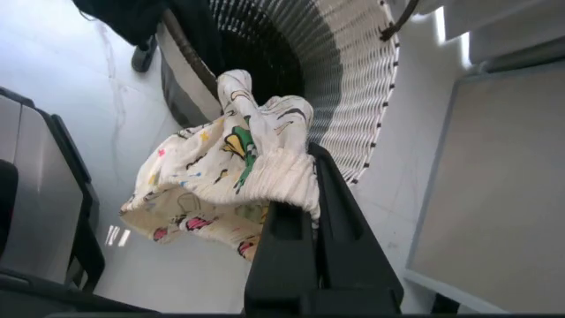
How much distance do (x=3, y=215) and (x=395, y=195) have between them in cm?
106.9

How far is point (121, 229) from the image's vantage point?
724 millimetres

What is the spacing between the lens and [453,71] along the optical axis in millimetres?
1154

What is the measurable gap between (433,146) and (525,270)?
1.665ft

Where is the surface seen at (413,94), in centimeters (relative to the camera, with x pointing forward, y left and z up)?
(107.9, -49.6, 25.2)

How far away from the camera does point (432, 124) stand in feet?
3.705

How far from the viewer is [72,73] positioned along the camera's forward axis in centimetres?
66.8

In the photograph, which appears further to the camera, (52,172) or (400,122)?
(400,122)

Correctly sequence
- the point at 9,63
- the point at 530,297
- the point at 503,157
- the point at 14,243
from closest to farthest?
1. the point at 14,243
2. the point at 9,63
3. the point at 530,297
4. the point at 503,157

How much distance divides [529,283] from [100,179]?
1.191 metres

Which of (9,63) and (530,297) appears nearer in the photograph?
(9,63)

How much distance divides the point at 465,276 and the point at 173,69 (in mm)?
1049

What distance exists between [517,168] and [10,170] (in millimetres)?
1276

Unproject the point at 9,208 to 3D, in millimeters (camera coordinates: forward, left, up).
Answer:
(435, 427, -75)

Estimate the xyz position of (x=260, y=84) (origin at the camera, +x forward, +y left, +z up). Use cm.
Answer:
(75.9, 5.8, 20.2)

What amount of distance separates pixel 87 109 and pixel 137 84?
0.131 m

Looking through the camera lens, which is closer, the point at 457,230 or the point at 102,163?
the point at 102,163

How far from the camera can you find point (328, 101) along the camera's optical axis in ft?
2.035

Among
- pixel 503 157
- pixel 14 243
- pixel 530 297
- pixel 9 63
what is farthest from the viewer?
pixel 503 157

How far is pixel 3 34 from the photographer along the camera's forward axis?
61.3 cm

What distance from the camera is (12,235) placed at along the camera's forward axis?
0.443 metres

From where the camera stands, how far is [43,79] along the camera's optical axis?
64.5 centimetres

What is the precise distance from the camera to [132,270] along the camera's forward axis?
0.738 m
